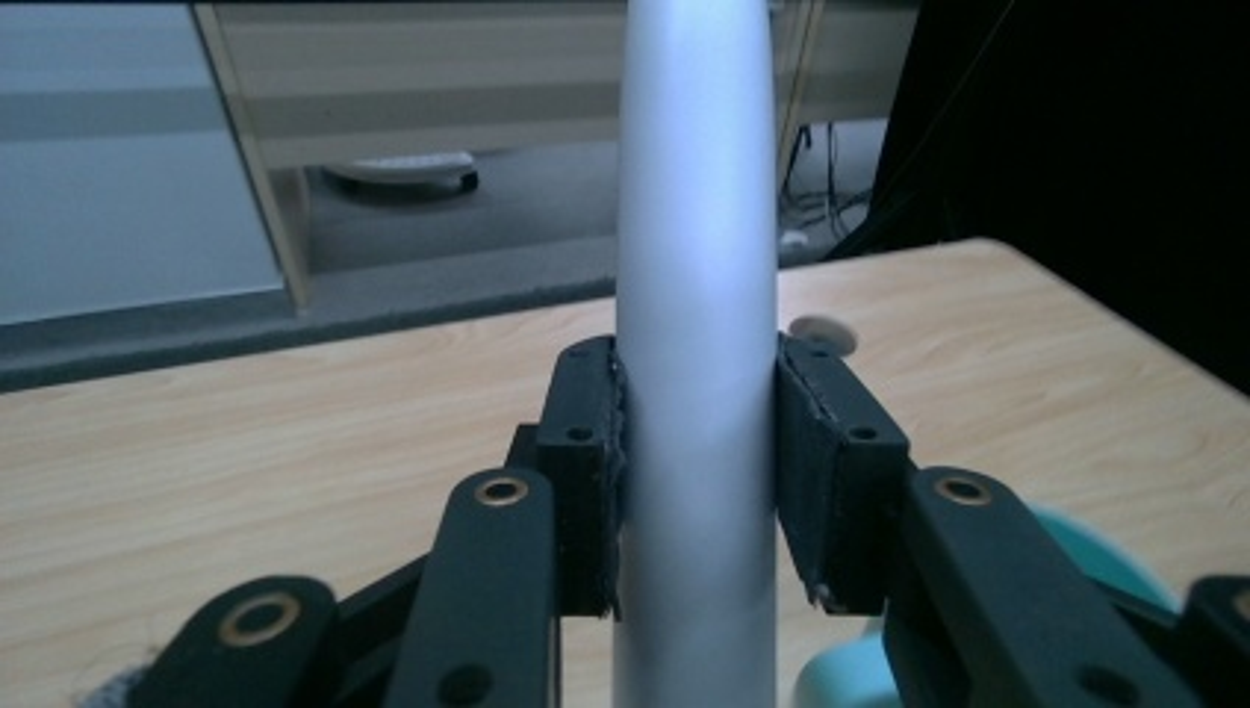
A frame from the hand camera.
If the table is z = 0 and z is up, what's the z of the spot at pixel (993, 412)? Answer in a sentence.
Its height is 0.0 centimeters.
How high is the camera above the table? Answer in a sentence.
It's 26.7 centimeters up.
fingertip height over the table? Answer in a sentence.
The tips are 19.4 centimeters up.
